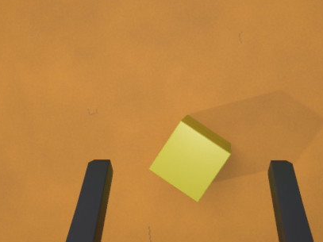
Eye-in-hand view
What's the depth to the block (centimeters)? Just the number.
16.1

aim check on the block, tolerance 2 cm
no

